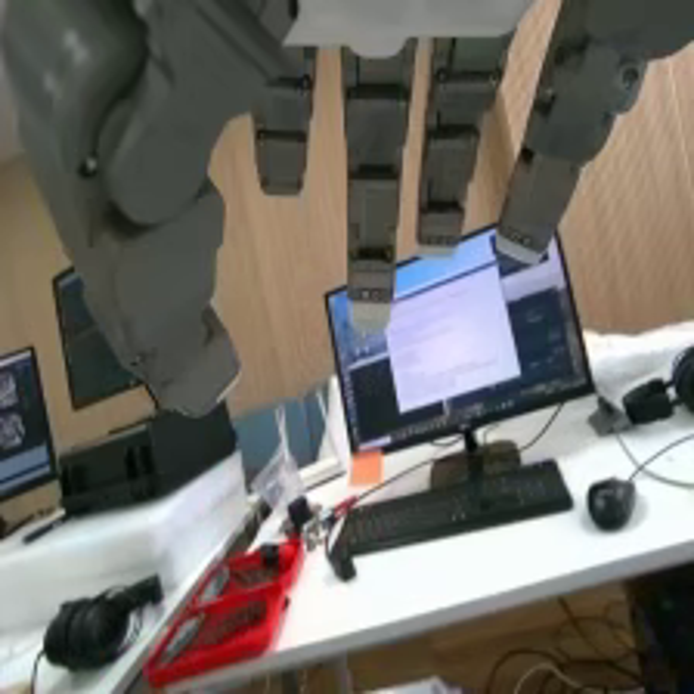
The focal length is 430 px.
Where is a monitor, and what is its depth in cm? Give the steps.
Location: (472, 339)
Endpoints: (340, 366), (570, 304)
Apparent size = sqrt((570 - 340)^2 + (366 - 304)^2) = 238 px
Physical size ≈ 52.2 cm
Distance = focal length * physical size / apparent size = 430 * 52.2 / 238 = 94.3 cm
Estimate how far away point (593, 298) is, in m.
2.312
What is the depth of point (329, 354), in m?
2.770
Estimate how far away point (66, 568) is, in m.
0.970
